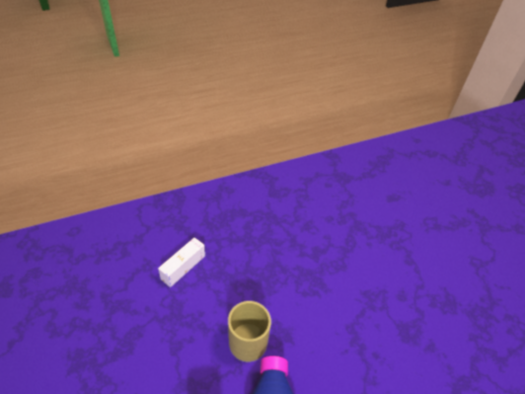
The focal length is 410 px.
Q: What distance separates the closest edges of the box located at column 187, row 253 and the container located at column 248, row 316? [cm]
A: 10.5
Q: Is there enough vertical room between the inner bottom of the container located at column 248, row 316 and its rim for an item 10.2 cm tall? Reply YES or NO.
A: NO
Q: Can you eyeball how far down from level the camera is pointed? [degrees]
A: 47
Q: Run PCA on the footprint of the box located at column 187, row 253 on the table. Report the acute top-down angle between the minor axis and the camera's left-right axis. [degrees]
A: 35
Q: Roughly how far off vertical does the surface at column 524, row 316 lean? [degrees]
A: 90
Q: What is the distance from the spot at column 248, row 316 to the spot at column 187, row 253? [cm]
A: 12.2
